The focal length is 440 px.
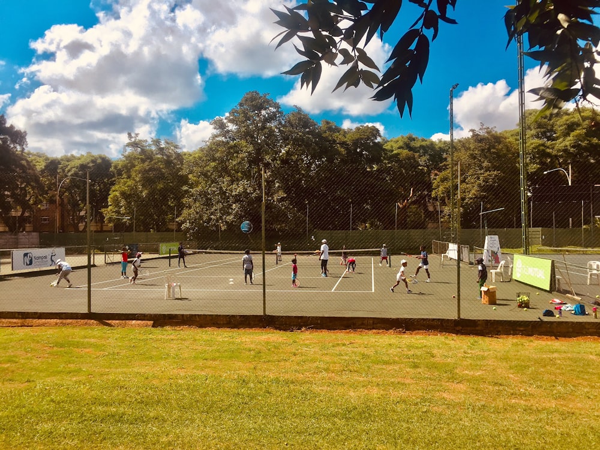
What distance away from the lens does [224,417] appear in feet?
16.4

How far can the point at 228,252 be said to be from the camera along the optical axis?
18516 mm

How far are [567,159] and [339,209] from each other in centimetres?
3418

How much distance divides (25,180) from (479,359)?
5853 cm

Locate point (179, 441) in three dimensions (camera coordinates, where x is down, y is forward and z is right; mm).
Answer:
(2201, 4449, -1231)

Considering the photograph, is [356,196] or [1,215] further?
[1,215]

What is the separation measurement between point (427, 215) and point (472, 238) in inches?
774

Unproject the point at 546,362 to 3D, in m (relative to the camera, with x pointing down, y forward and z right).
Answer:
(2.23, 7.10, 4.01)

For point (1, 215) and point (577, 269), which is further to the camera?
point (1, 215)

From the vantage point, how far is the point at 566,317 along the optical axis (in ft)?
35.0

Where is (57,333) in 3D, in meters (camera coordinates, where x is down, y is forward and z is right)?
(2.33, 9.37, -5.19)

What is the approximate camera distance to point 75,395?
18.1ft

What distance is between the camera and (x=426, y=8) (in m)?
2.00

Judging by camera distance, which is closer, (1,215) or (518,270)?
(518,270)

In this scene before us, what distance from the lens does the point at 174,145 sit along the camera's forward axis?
60.0 meters

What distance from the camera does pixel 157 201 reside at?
53562 millimetres

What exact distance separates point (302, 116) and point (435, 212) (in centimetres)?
2016

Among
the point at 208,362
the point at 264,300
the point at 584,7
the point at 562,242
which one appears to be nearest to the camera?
the point at 584,7

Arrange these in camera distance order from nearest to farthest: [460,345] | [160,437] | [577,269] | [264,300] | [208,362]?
[160,437] < [208,362] < [460,345] < [264,300] < [577,269]

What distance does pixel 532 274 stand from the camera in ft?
56.7

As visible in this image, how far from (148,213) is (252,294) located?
40969 mm

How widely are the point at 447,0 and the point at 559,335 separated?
951 centimetres

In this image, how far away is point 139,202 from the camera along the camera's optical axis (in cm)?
5391
